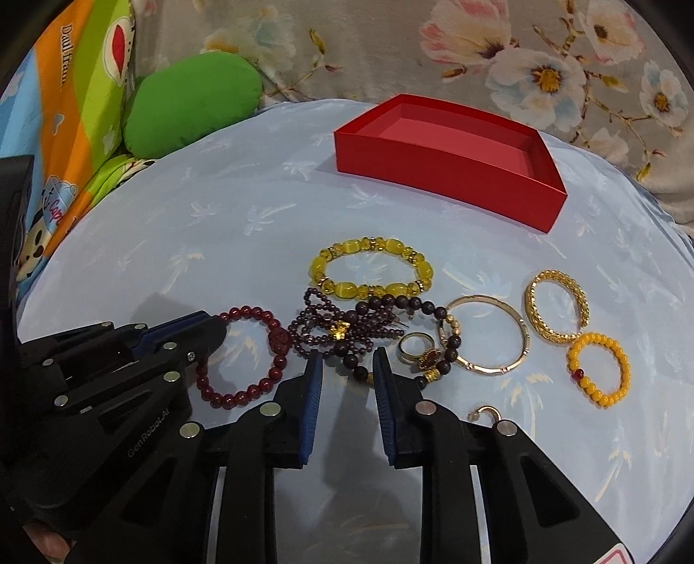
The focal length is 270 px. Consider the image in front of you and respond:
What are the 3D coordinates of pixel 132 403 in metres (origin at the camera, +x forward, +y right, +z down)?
(0.062, -0.072, 0.037)

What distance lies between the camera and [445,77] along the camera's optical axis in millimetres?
392

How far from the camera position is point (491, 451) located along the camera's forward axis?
0.06 m

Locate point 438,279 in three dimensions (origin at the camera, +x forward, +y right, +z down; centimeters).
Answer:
(17.7, 6.1, -0.9)

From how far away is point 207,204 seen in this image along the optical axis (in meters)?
0.25

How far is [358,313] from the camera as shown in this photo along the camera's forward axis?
0.500ft

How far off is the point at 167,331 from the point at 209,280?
0.236 feet

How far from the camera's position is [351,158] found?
0.853ft

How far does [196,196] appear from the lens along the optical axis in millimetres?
265

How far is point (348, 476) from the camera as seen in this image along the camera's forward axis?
0.347 feet

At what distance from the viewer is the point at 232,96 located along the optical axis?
0.43 metres

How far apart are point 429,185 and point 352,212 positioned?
0.09 metres

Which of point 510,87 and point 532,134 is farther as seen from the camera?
point 510,87

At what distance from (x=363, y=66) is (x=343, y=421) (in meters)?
0.62

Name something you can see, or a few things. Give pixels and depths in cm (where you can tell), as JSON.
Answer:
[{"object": "red bead bracelet", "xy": [242, 355]}, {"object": "colourful cartoon fabric", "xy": [65, 142]}, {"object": "orange bead ring", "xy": [601, 368]}, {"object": "small gold hook", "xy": [485, 412], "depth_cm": 12.0}, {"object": "gold chain bangle", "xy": [557, 308]}, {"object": "thin gold bangle", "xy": [485, 339]}]

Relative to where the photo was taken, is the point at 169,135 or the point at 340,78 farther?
the point at 340,78

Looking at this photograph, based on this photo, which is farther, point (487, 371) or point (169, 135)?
point (169, 135)

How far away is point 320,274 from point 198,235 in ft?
0.44
